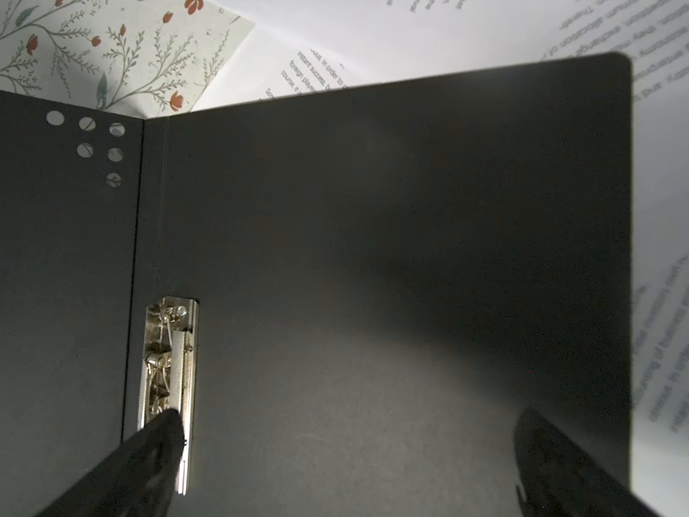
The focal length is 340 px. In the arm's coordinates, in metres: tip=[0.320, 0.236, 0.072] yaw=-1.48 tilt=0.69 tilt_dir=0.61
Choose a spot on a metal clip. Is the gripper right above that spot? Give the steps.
Metal clip: at (166, 390)
Going straight down, the gripper lands at: (396, 372)
Error right in the image ~ -0.134 m
Error up in the image ~ -0.020 m
Image right, in the arm's axes = (cos(yaw), sin(yaw)) = (cos(-1.48), sin(-1.48)) = (0.091, -0.996)
Image up, in the arm's axes = (-sin(yaw), cos(yaw)) = (0.996, 0.091)
Move = error right * image right + error up * image up = -0.134 * (0.091, -0.996) + (-0.020) * (0.996, 0.091) = (-0.032, 0.132) m
New position = tip + move = (0.320, 0.236) + (-0.032, 0.132) = (0.288, 0.368) m
Length of the move = sqrt((-0.032)**2 + 0.132**2) = 0.136 m
Lined up (within 0.02 m)? 0.136 >= 0.02, so no
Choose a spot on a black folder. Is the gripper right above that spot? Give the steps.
Black folder: at (389, 233)
Going straight down, the gripper lands at: (396, 372)
Error right in the image ~ -0.002 m
Error up in the image ~ 0.058 m
Image right, in the arm's axes = (cos(yaw), sin(yaw)) = (cos(-1.48), sin(-1.48)) = (0.091, -0.996)
Image up, in the arm's axes = (-sin(yaw), cos(yaw)) = (0.996, 0.091)
Move = error right * image right + error up * image up = -0.002 * (0.091, -0.996) + 0.058 * (0.996, 0.091) = (0.058, 0.007) m
New position = tip + move = (0.320, 0.236) + (0.058, 0.007) = (0.378, 0.243) m
Length of the move = sqrt(0.058**2 + 0.007**2) = 0.058 m
Lined up (within 0.02 m)? 0.058 >= 0.02, so no
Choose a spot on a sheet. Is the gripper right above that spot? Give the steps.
Sheet: at (418, 11)
Going straight down, the gripper lands at: (396, 372)
Error right in the image ~ 0.015 m
Error up in the image ~ 0.155 m
Image right, in the arm's axes = (cos(yaw), sin(yaw)) = (cos(-1.48), sin(-1.48)) = (0.091, -0.996)
Image up, in the arm's axes = (-sin(yaw), cos(yaw)) = (0.996, 0.091)
Move = error right * image right + error up * image up = 0.015 * (0.091, -0.996) + 0.155 * (0.996, 0.091) = (0.156, -0.001) m
New position = tip + move = (0.320, 0.236) + (0.156, -0.001) = (0.476, 0.235) m
Length of the move = sqrt(0.156**2 + (-0.001)**2) = 0.156 m
Lined up (within 0.02 m)? 0.156 >= 0.02, so no
